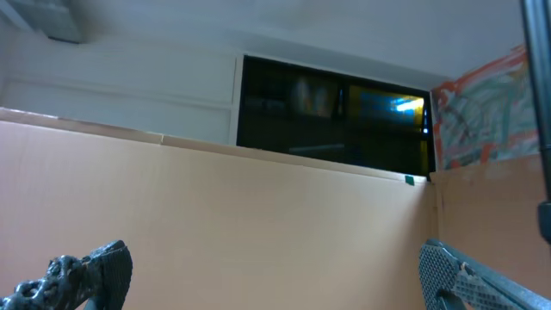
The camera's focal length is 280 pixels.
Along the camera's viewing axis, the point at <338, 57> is 101 in out.
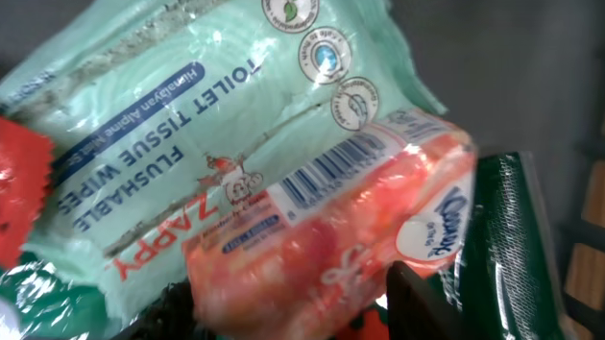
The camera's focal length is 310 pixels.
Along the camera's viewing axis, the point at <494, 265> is 5 in out.
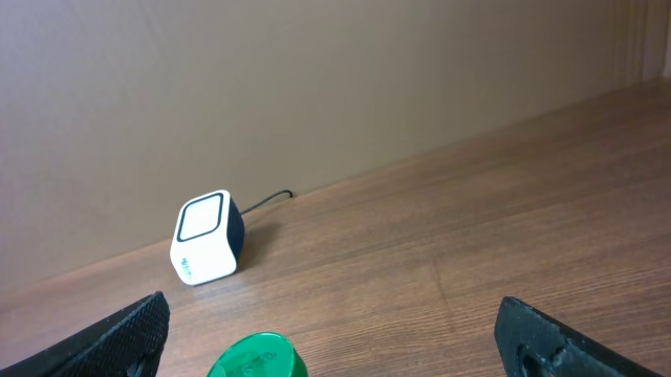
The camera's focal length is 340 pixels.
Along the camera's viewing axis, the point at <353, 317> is 13 in out.
